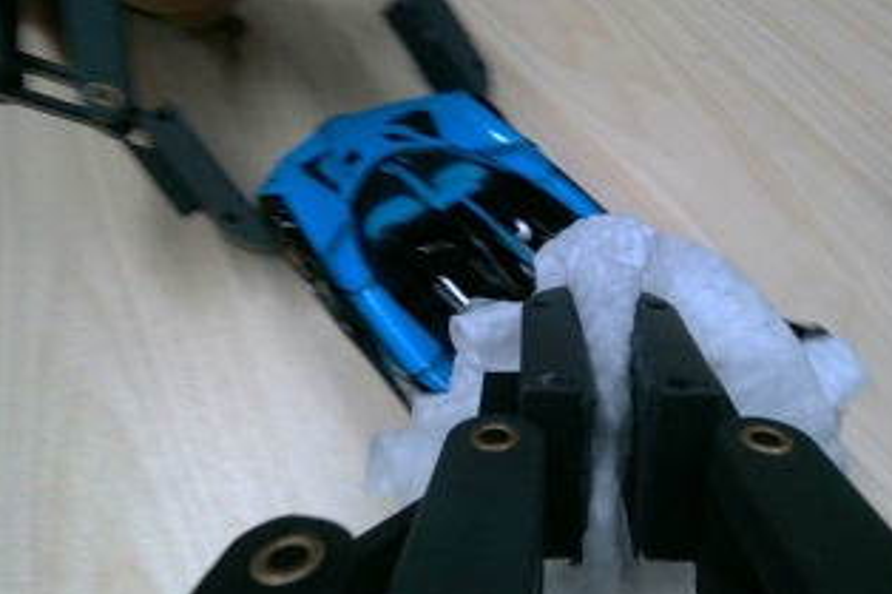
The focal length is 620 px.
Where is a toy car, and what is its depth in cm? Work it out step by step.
Pixel: (416, 200)
Edge pixels: (329, 310), (504, 123)
Size in pixels = √((504 - 329)² + (310 - 123)²) = 256 px
Physical size ≈ 6.8 cm
Depth = focal length · physical size / size in pixels = 620 · 6.8 / 256 = 16.5 cm
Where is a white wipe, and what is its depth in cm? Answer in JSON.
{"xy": [793, 379], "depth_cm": 9.7}
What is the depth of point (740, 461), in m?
0.064
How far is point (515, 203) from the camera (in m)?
0.154
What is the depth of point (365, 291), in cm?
14.1
